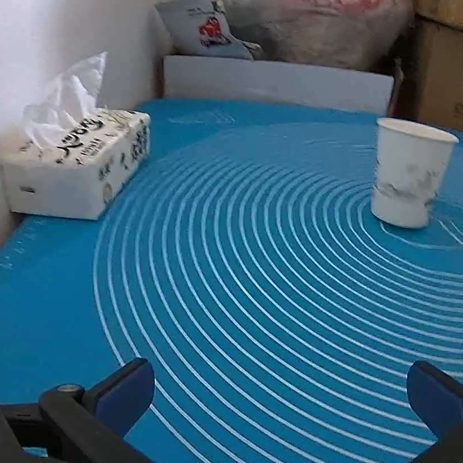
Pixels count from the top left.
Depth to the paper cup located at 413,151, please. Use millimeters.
About 299 millimeters from the camera.
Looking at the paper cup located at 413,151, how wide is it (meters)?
Maybe 0.054 meters.
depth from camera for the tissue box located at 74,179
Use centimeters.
It's 28.2 centimeters away.
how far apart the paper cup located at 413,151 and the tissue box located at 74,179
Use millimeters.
approx 253 millimeters
